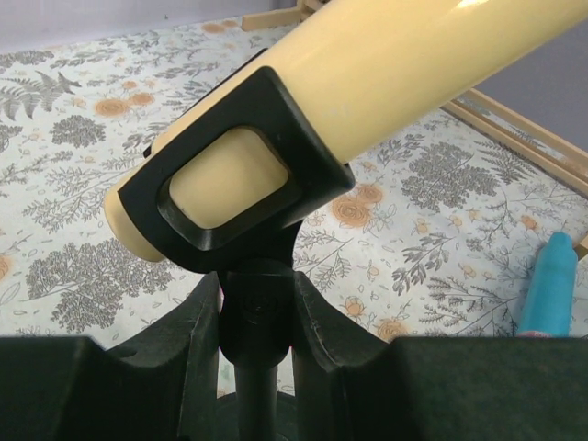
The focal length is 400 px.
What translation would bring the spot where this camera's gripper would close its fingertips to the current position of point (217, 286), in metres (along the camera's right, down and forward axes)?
(-0.011, 0.000, -0.027)

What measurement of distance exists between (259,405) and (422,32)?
114mm

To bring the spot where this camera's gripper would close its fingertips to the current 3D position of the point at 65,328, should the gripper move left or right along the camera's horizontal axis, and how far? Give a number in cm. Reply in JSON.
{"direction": "left", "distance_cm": 15.6}

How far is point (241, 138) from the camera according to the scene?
0.086 meters

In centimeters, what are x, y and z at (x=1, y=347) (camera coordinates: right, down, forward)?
(-2.5, 1.1, 3.1)

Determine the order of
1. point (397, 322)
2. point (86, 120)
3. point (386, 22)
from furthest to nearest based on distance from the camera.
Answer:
point (86, 120)
point (397, 322)
point (386, 22)

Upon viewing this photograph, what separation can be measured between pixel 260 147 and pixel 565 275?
15.36 inches

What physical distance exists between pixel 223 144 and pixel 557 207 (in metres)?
0.529

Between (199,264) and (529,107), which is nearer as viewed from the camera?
(199,264)

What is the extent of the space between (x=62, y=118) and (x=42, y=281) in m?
0.227

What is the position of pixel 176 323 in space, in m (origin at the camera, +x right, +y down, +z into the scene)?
(-0.027, 0.024, 0.089)

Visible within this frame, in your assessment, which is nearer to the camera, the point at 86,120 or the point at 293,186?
the point at 293,186

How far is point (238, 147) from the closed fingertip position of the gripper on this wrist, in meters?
0.072

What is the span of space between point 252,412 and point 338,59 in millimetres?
108

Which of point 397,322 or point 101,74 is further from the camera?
point 101,74

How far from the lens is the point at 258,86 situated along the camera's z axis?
79mm

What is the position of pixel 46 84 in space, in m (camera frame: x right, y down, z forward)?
(-0.314, -0.173, 0.478)

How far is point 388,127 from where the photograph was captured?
8.7 cm

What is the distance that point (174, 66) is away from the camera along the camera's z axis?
1.844 ft

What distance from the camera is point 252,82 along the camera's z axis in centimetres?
7.9

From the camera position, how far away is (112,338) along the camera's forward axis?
280 millimetres

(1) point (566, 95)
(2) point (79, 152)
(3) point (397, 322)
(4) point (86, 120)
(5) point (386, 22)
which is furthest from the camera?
(1) point (566, 95)

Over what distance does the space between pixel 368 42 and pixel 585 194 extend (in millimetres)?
566

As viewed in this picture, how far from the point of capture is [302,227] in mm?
395

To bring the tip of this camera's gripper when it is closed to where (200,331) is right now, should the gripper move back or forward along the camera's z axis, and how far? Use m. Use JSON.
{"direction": "back", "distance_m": 0.062}

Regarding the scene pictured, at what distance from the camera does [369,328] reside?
1.087 ft

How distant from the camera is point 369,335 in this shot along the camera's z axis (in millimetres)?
86
